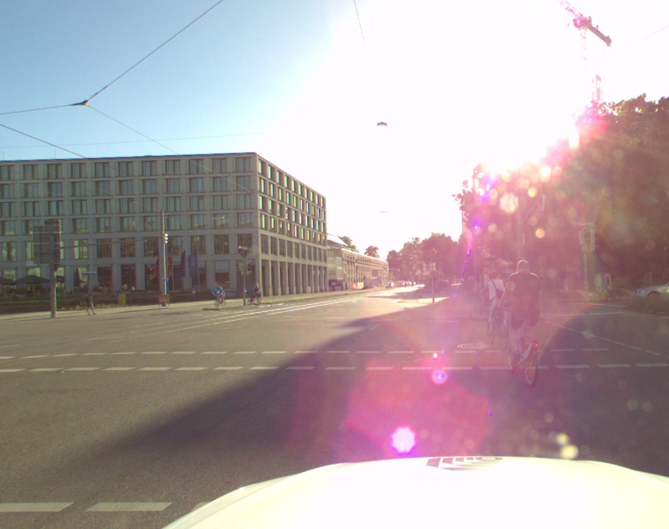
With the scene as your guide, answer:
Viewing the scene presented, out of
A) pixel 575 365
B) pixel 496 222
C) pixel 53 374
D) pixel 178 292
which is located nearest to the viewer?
pixel 575 365

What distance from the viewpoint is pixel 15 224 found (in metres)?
90.8

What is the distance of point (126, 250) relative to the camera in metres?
85.7

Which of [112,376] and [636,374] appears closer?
[636,374]

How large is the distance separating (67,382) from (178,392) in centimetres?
243

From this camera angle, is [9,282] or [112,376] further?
[9,282]

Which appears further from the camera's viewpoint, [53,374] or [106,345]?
[106,345]

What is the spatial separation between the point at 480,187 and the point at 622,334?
33042mm

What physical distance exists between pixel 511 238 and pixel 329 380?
32331 mm

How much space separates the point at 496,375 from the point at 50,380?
7218 millimetres

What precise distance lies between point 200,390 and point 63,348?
8514 mm

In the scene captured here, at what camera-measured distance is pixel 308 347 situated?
11.3m

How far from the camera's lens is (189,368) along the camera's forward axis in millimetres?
9344

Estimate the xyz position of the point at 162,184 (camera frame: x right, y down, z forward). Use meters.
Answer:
(-25.38, -12.38, 84.67)

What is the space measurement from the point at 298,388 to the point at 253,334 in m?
8.11

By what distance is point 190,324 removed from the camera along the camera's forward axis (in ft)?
68.4

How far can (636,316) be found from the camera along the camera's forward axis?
13.4m

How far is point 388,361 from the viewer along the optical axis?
28.9 feet

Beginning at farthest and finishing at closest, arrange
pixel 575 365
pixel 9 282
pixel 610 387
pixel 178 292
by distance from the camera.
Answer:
pixel 9 282
pixel 178 292
pixel 575 365
pixel 610 387

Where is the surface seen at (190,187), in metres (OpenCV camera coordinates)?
(-21.25, -12.06, 83.73)

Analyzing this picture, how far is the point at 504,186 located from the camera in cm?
3633

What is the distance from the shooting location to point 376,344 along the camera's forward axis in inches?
443

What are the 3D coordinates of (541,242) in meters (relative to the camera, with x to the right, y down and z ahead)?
(15.77, -1.69, 32.87)
